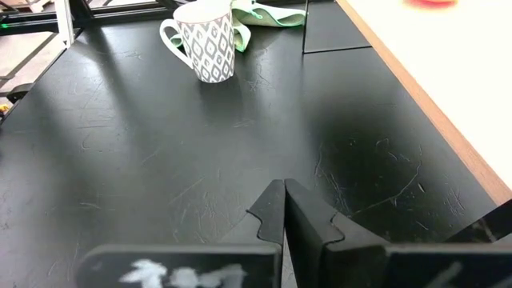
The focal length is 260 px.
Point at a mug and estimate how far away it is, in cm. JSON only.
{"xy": [202, 22], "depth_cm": 35.1}
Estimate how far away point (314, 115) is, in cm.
35.8
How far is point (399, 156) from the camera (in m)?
0.299
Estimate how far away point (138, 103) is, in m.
0.407
